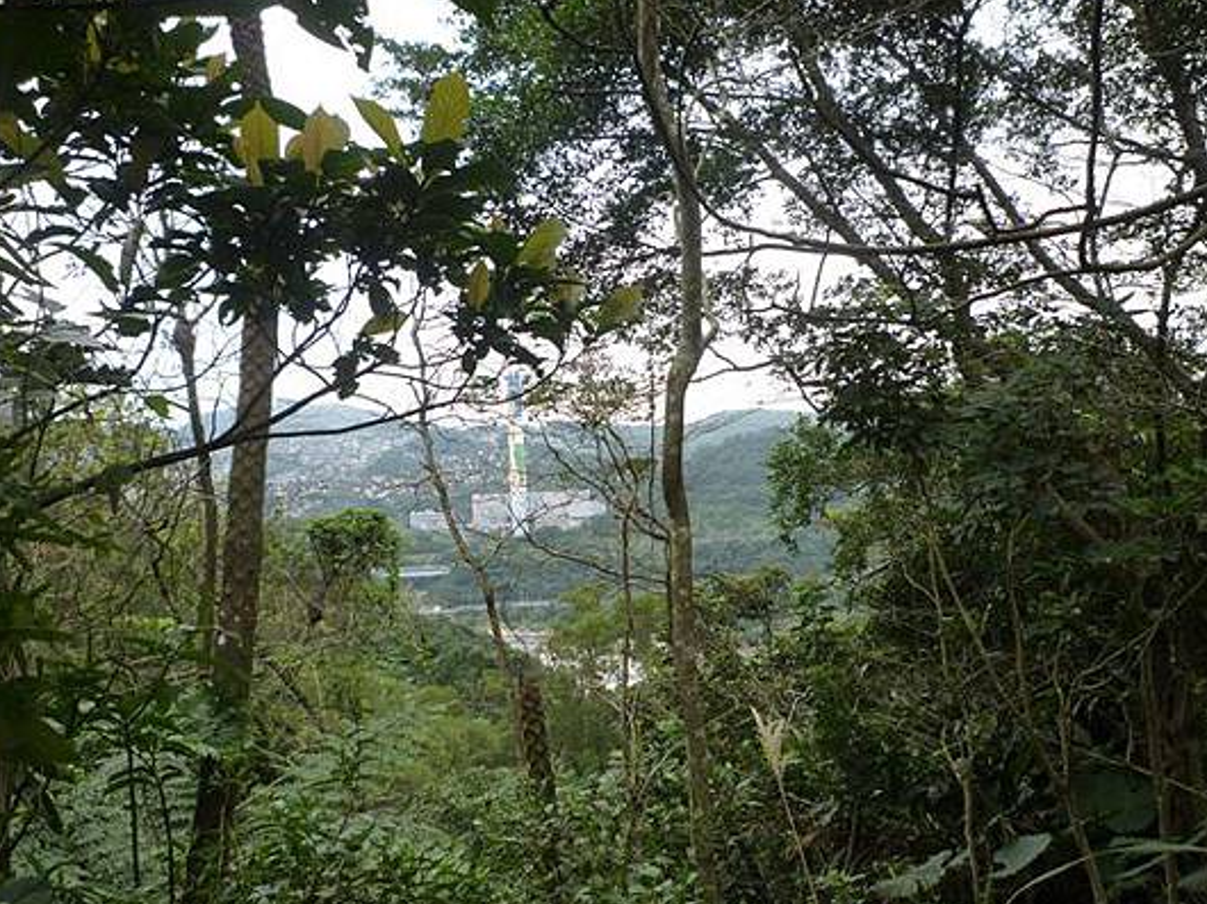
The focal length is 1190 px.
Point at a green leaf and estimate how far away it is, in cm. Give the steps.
Pixel: (916, 877)
Endpoints: (877, 893), (950, 859)
Span in the image = sqrt((950 - 877)**2 + (893 - 859)**2) = 81 px
Actual span ~ 30.4 cm
Distance = focal length * actual span / span in the image = 1190 * 30.4 / 81 = 446.6 cm
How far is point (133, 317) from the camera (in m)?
4.332
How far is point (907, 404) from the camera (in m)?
5.710
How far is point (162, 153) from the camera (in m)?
4.156
